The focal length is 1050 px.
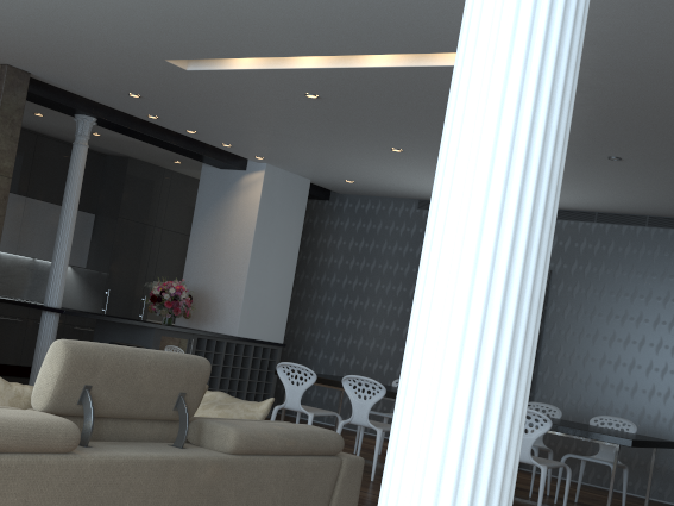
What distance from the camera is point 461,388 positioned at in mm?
1368

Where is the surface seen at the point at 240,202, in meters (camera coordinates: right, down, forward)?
(-1.15, -0.59, 12.51)

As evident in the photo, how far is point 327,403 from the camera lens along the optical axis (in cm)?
1357

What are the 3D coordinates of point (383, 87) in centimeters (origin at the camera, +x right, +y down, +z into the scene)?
(34, -122, 791)

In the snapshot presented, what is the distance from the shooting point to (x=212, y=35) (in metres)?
7.20

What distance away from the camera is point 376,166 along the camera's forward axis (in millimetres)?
11385

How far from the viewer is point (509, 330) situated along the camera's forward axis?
1.38 metres

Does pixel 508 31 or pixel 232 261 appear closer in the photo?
pixel 508 31

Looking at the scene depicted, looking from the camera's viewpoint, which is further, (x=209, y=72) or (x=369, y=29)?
(x=209, y=72)

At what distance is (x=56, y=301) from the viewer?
10.4m

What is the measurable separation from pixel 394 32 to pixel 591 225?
617 centimetres

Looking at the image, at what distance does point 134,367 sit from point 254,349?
9075 mm

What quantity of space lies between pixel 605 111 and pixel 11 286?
27.4 feet

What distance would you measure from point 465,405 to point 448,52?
18.4 feet

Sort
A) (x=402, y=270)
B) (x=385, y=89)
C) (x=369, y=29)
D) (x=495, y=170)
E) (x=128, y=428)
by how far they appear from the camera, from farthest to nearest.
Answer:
(x=402, y=270)
(x=385, y=89)
(x=369, y=29)
(x=128, y=428)
(x=495, y=170)

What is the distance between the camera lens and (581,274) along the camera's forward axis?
12.0 m

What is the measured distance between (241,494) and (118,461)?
73 centimetres

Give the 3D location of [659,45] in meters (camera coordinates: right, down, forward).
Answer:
(1.77, -1.14, 6.01)

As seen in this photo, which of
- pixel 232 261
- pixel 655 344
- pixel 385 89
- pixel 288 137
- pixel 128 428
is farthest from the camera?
pixel 232 261

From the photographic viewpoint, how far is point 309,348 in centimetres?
1384

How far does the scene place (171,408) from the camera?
3.99 meters

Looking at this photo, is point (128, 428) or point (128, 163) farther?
point (128, 163)

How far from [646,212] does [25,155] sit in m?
7.25
